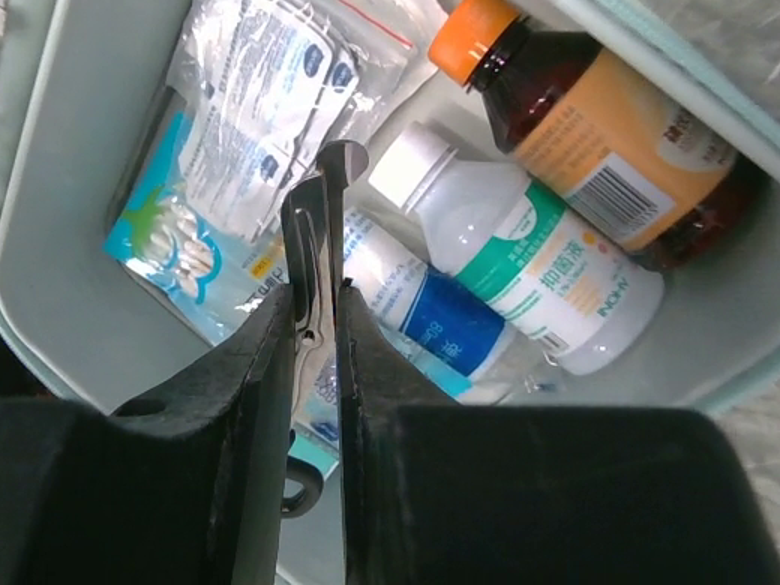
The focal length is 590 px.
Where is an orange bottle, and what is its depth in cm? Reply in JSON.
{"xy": [632, 161], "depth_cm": 16.2}
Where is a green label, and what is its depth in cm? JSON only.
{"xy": [531, 221], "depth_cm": 18.8}
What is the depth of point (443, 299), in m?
0.23
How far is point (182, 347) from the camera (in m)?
0.31
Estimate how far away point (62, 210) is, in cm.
27.0
